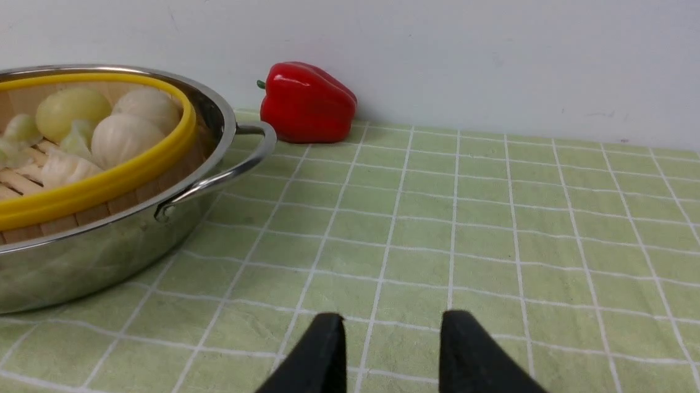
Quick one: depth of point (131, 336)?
Estimated at 312 mm.
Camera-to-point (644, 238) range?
Somewhere near 395 mm.
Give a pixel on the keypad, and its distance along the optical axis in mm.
The camera can't see the keypad from here.
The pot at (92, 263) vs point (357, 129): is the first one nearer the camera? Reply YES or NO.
YES.
